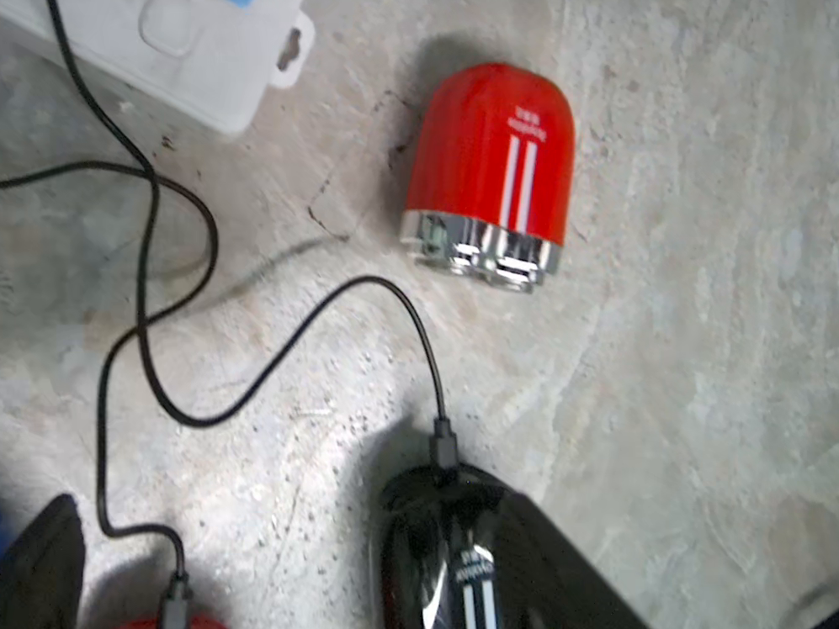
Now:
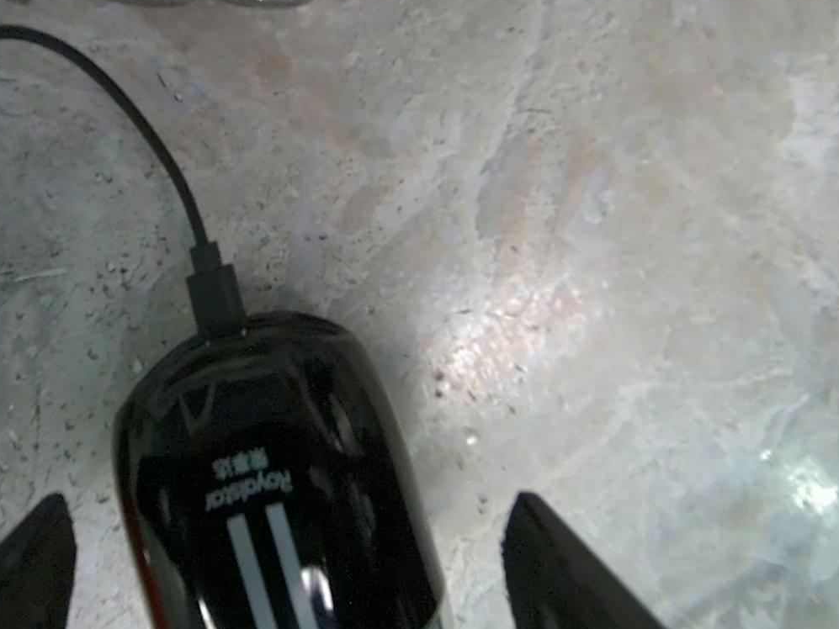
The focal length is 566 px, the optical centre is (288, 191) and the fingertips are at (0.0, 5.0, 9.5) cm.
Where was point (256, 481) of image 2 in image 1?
[480, 567]
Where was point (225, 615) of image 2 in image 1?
out of view
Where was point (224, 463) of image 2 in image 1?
[467, 554]
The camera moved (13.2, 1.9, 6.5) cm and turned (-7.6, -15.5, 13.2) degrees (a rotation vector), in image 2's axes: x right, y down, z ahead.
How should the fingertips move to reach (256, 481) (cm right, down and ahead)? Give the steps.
In image 1: (480, 567)
Lens distortion: small
Corrected for the turn = (480, 567) rotated by (7.6, 15.5, -13.2) degrees = (733, 442)
Parallax in x = 733 - 256 = 477 px
Pixels from centre = 733 - 288 = 445 px
Depth = (focal length * move right - pixels from centre * move ahead) / parallax = (566 * 13.2 - 445 * 6.5) / 477 = (7471.2 - 2892.5) / 477 = 4578.7 / 477 = 9.6 cm
Right of the camera: about -0.5 cm
Down from the camera: about 4.6 cm
From the fingertips = (right, down, depth) - fingertips = (-0.5, 4.6, 9.6) - (0.0, 5.0, 9.5) = (-0.5, -0.4, 0.1) cm
Between the fingers? yes
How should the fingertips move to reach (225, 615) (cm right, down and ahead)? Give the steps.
In image 1: out of view, so can't triangulate
Estimated depth: about 8.8 cm
Right of the camera: about -1.0 cm
Down from the camera: about 6.2 cm
From the fingertips = (right, down, depth) - fingertips = (-1.0, 6.2, 8.8) - (0.0, 5.0, 9.5) = (-1.0, 1.2, -0.7) cm
Between the fingers? yes
